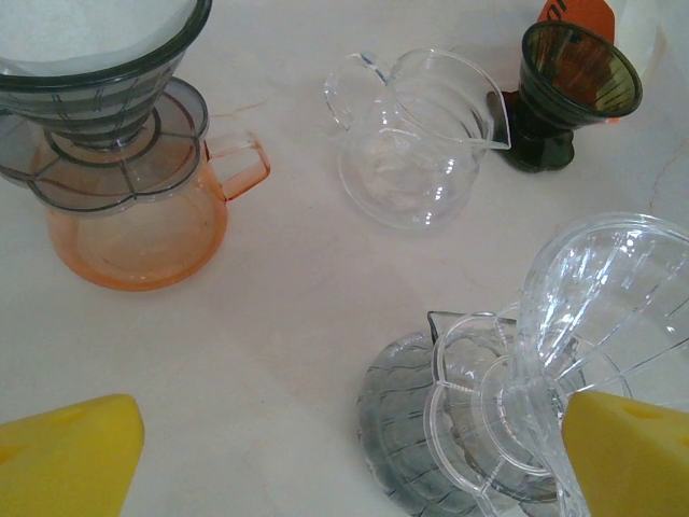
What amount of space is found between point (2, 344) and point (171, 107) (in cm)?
16.1

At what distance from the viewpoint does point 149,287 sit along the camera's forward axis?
10.15 inches

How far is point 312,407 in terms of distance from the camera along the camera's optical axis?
0.831 feet

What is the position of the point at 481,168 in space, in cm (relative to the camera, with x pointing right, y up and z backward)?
(12.0, 7.8, -37.1)

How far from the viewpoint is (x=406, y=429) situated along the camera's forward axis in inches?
8.34

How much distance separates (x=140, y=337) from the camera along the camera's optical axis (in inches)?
9.78

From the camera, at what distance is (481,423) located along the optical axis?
0.568 ft

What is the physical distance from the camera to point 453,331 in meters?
0.190

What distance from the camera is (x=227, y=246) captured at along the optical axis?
11.28 inches

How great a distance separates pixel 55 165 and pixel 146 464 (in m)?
0.157

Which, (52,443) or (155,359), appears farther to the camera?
(155,359)

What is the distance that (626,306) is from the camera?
0.157 metres

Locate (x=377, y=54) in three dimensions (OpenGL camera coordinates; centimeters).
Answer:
(3.1, 19.7, -40.7)

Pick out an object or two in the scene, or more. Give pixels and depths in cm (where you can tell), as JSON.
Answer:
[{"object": "clear glass carafe", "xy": [415, 140]}, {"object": "orange server", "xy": [140, 232], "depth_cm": 27.5}, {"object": "green dripper", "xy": [571, 81], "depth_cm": 37.2}, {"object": "clear dripper", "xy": [614, 291]}, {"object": "white filter", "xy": [97, 49]}, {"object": "grey ribbed server", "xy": [425, 442]}]

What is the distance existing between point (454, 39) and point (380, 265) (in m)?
0.289

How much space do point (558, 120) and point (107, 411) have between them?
1.189 ft

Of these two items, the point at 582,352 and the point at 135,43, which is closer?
the point at 135,43
